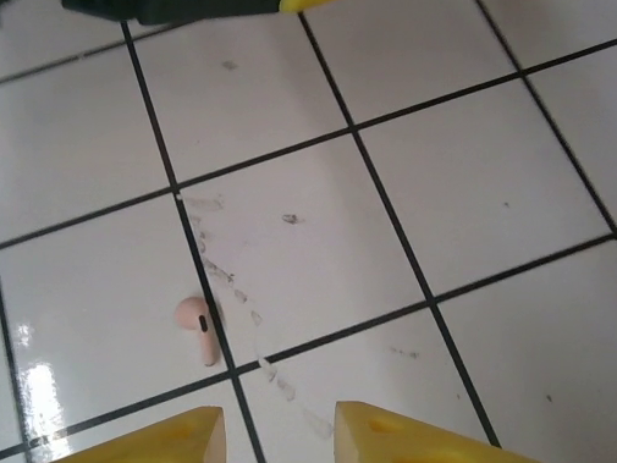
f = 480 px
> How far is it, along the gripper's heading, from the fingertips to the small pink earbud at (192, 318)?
Around 12.2 centimetres
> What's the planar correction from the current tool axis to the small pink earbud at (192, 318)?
Left: 3.8 centimetres, then down: 5.8 centimetres
